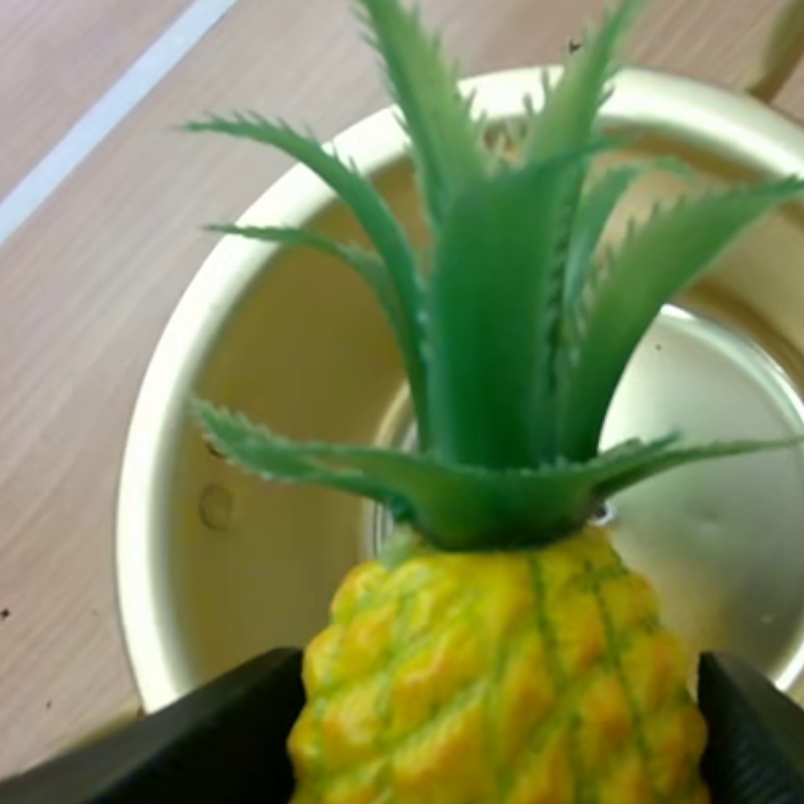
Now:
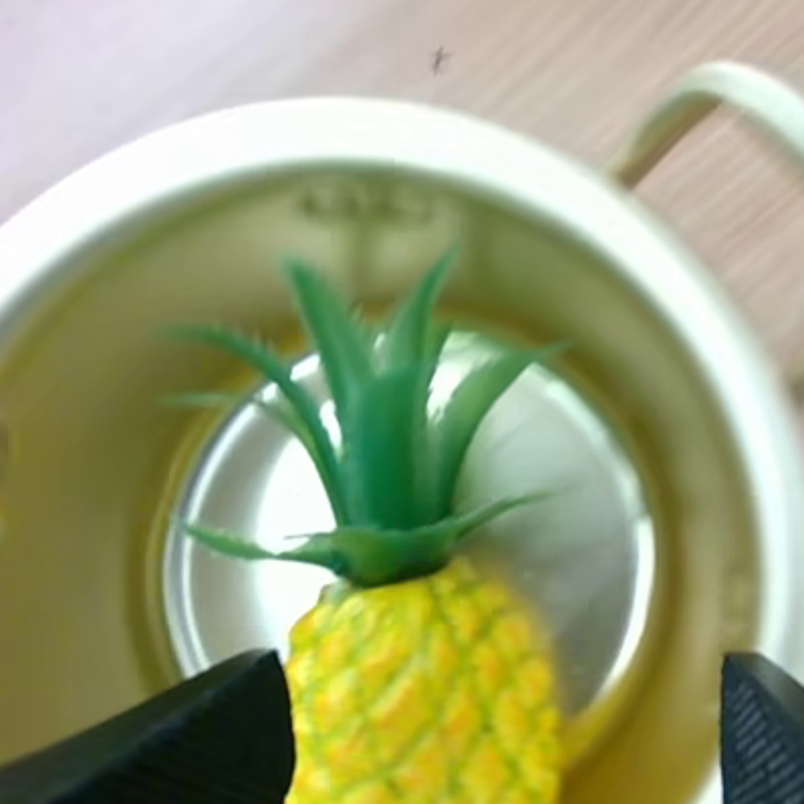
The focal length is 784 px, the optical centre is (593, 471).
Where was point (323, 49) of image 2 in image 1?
[467, 57]
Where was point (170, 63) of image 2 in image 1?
[340, 99]
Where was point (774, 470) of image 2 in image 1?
out of view
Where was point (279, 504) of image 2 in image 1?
hidden
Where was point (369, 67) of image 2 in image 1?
[509, 64]
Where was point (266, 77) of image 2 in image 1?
hidden
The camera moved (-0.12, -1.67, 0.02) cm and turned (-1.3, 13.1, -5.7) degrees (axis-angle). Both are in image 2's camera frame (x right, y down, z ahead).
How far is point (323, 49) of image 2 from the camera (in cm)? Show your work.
Match in image 1: (467, 57)
Lens distortion: small
With the camera's turn undone = (467, 57) rotated by (1.3, -13.1, 5.7) degrees = (317, -13)
Shift in y = -13 - 49 = -62 px
Pixels from centre = -13 - 471 = -484 px
Depth = (focal length · move down - pixels from centre · move ahead) / shift = (784 · (-1.67) - (-484) · 0.02) / (-62) = (-1309.28 - (-9.68)) / (-62) = -1299.6 / (-62) = 21.0 cm
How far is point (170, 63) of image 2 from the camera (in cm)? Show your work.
Match in image 1: (340, 99)
Lens distortion: small
With the camera's turn undone = (340, 99) rotated by (1.3, -13.1, 5.7) degrees = (164, 1)
Shift in y = 1 - 63 = -62 px
Pixels from centre = 1 - 471 = -470 px
Depth = (focal length · move down - pixels from centre · move ahead) / shift = (784 · (-1.67) - (-470) · 0.02) / (-62) = (-1309.28 - (-9.4)) / (-62) = -1299.88 / (-62) = 21.0 cm
